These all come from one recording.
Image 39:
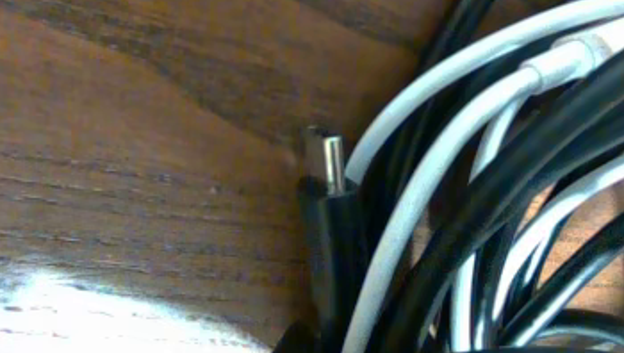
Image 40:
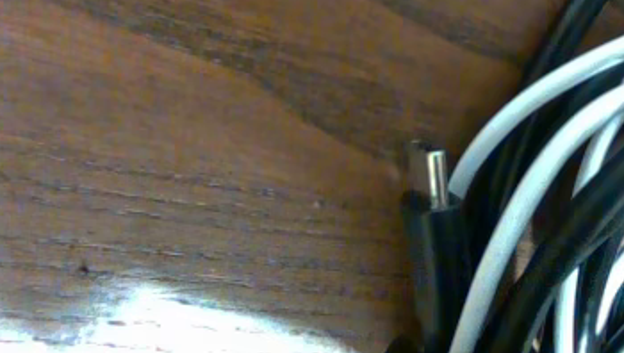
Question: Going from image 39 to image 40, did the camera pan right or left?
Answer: left

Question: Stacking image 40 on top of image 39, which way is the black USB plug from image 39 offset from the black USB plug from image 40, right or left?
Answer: left

